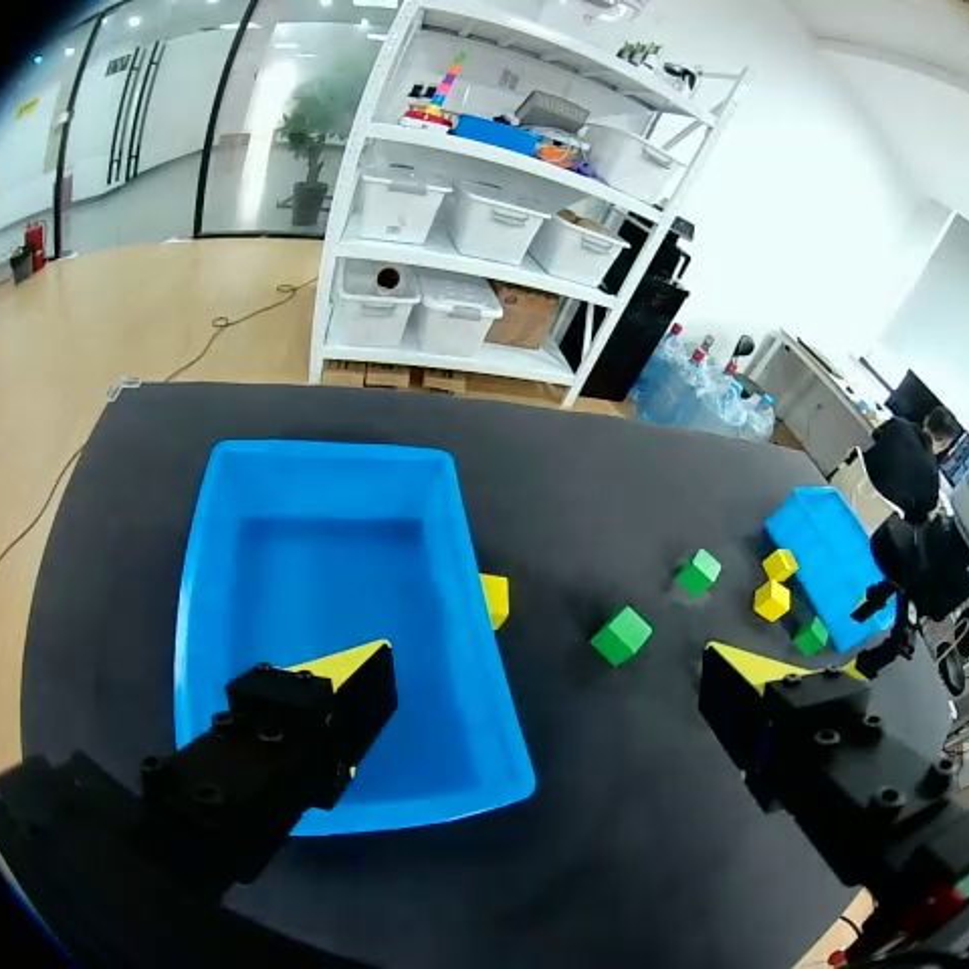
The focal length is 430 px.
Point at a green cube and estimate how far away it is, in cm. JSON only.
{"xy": [622, 636], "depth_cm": 30.0}
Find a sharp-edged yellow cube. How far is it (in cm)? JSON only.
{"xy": [493, 580], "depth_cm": 29.6}
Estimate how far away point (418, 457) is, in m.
0.281
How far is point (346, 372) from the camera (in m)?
1.456
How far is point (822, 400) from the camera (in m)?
2.609
